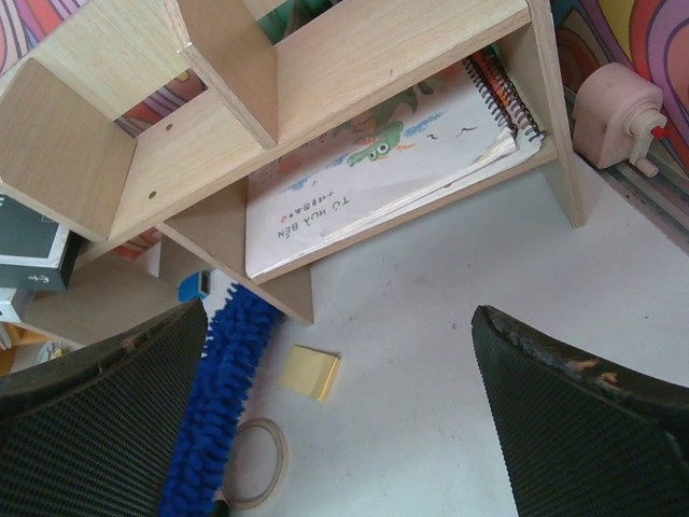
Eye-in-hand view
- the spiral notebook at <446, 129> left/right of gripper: right
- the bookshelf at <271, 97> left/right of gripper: left
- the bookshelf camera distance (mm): 333
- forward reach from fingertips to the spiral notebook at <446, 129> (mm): 257
